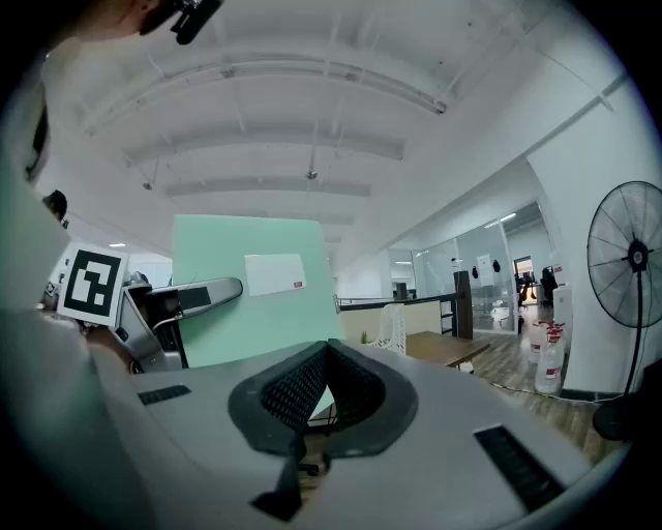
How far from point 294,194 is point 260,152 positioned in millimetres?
1374

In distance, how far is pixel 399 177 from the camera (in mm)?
2612

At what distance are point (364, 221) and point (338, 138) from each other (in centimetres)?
234.1

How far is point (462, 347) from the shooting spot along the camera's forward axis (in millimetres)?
703

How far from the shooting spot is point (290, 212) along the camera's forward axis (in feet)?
14.661

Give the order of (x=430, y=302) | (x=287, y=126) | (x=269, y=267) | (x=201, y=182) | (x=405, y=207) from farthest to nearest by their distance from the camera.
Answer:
(x=201, y=182) → (x=405, y=207) → (x=287, y=126) → (x=430, y=302) → (x=269, y=267)

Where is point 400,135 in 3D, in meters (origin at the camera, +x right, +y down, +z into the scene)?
(1.210, -2.189, 2.112)

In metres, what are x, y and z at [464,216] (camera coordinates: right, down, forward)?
(3.145, -1.064, 2.912)

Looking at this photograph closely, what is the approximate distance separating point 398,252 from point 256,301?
469.2 cm

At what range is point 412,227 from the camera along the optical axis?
2408 millimetres

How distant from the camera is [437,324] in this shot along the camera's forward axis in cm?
125.5

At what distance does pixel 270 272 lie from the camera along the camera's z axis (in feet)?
0.720

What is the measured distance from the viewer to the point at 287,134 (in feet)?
6.801

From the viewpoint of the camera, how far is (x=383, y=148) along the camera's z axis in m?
2.390

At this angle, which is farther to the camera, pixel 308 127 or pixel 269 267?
pixel 308 127

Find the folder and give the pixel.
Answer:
[252, 290]

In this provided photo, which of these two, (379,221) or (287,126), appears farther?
(379,221)

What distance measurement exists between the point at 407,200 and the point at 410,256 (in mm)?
2380
